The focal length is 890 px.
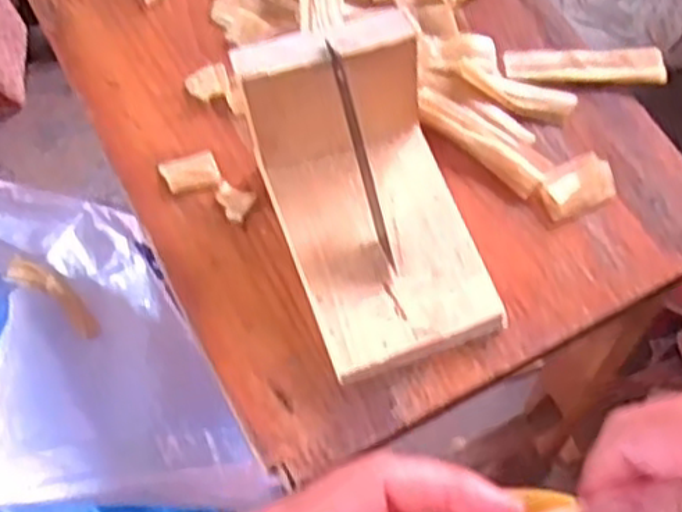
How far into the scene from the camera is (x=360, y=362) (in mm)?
366

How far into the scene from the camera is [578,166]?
1.342 ft

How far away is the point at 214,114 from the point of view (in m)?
0.443

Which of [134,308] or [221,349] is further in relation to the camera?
[134,308]

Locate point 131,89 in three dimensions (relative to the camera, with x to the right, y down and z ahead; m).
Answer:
(-0.104, -0.082, 0.448)

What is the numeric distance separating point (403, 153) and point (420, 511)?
0.642 feet

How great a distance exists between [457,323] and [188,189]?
14.3 centimetres

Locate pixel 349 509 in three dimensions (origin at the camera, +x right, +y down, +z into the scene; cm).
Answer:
(0.2, 7.1, 25.0)

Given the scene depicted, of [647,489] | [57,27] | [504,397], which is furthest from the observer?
[504,397]

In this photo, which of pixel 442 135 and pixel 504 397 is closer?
pixel 442 135

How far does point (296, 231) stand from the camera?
1.297ft

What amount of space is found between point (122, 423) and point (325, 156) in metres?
0.187

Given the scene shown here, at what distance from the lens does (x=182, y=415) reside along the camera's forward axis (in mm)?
487

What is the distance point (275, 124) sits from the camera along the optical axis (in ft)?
1.261

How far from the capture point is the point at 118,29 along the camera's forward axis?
46.5 centimetres

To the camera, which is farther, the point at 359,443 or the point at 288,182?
the point at 288,182

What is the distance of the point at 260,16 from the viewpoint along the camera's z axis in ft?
1.517

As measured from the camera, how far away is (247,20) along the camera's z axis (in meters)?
0.455

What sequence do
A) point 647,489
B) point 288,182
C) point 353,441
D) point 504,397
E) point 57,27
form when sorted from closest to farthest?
point 647,489
point 353,441
point 288,182
point 57,27
point 504,397

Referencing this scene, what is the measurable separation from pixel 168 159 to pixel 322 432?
0.505 feet

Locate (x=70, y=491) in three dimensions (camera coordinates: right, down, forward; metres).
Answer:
(-0.121, 0.106, 0.405)

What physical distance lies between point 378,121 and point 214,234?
0.299 ft

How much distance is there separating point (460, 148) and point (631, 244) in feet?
0.294
